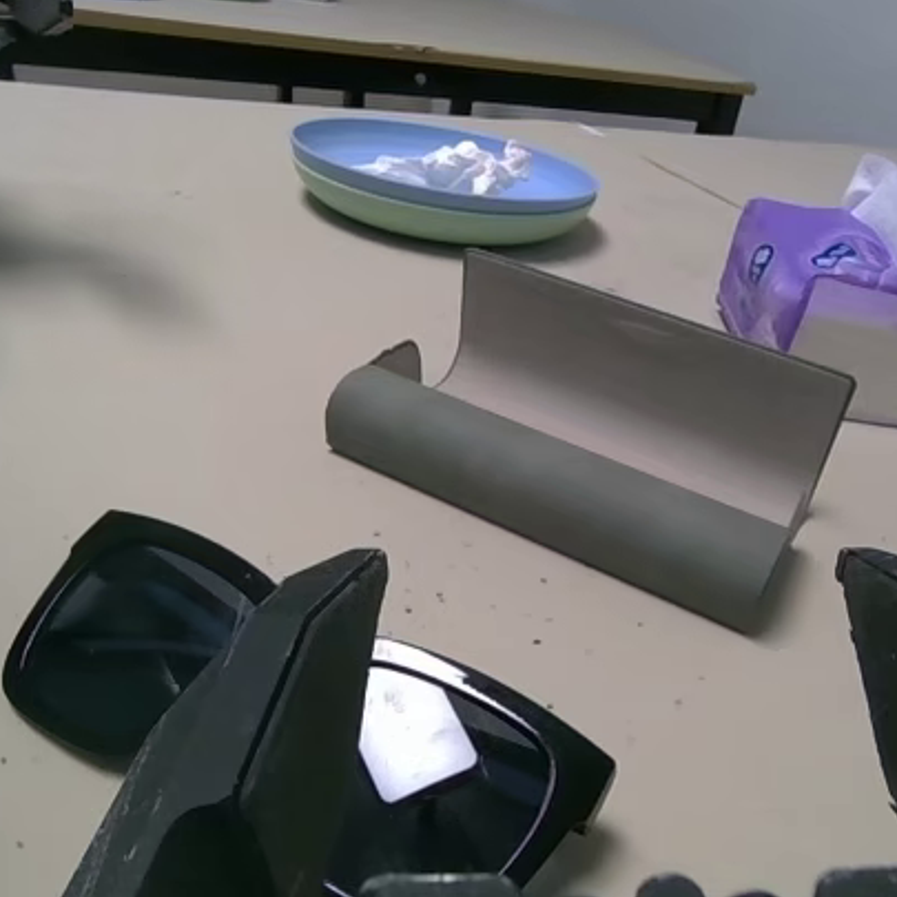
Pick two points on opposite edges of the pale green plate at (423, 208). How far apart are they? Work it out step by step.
Actual size ~ 14.7 cm
Opposite edges: (311, 192), (565, 230)
Apparent size = sqrt((565 - 311)**2 + (230 - 192)**2) = 257 px
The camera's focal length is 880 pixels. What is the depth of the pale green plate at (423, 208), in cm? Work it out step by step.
Depth = focal length * actual size / apparent size = 880 * 14.7 / 257 = 50.3 cm
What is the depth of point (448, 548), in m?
0.261
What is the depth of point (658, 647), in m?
0.241
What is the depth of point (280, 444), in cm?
29.2
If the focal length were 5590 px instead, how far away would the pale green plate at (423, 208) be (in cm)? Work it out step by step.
Depth = focal length * actual size / apparent size = 5590 * 14.7 / 257 = 319.7 cm
